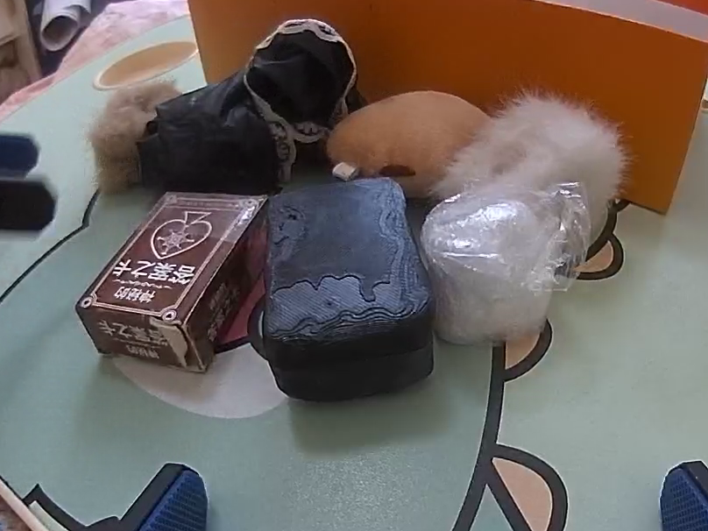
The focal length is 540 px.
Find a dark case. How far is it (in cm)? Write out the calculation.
Pixel: (348, 288)
Edge pixels: (263, 289), (430, 289)
Span in the image = 430 - 263 = 167 px
Physical span ≈ 3.8 cm
Depth = focal length · physical span / span in the image = 540 · 3.8 / 167 = 12.3 cm
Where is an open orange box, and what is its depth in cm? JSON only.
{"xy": [462, 43], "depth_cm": 17.5}
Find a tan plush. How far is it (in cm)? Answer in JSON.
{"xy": [405, 135], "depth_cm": 16.1}
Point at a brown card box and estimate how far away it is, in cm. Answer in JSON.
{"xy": [173, 279], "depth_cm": 13.3}
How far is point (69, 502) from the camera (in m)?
0.108
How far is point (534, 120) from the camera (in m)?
0.147
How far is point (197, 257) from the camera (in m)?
0.139
